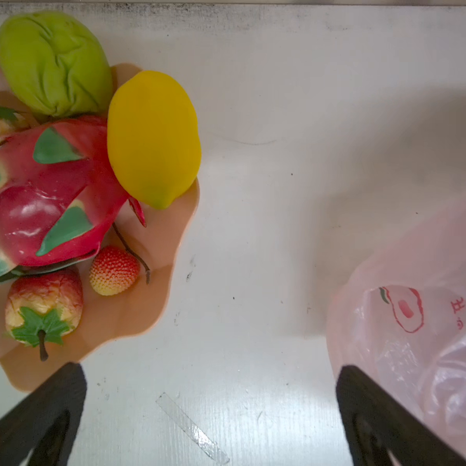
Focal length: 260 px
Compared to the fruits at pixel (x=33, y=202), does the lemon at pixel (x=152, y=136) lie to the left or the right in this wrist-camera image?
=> right
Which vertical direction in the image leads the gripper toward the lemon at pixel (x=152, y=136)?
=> up
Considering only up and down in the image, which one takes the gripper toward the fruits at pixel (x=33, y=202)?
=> up
